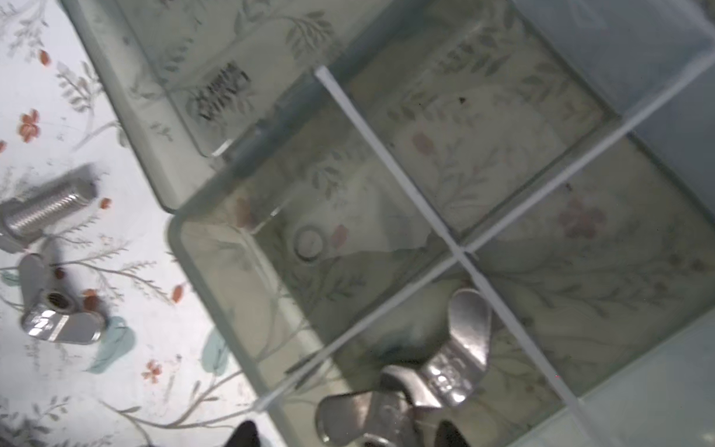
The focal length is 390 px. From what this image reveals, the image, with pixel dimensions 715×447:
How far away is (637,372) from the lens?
0.453 ft

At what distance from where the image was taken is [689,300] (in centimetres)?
13.7

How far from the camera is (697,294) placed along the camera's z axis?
0.137m

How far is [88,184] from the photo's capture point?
0.198 meters

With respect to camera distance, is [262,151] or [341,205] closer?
[262,151]

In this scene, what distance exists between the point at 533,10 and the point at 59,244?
0.247 m

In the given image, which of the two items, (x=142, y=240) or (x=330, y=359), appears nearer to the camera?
(x=330, y=359)

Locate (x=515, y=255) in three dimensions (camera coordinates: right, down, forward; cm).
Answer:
(5.9, 1.1, 15.0)

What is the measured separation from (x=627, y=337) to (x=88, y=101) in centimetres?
26.6

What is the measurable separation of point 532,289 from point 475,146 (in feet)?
0.181

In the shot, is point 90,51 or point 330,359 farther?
point 90,51

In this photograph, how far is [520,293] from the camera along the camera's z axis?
0.149 metres

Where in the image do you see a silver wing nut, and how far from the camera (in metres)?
(412, 392), 0.141 metres

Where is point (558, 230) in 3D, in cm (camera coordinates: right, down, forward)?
(7.4, 0.2, 14.7)

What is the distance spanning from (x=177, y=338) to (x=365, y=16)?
0.163 m

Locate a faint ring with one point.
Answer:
(310, 243)

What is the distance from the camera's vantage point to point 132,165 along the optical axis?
197mm

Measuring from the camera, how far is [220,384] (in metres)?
0.179

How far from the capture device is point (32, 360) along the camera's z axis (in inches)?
8.13
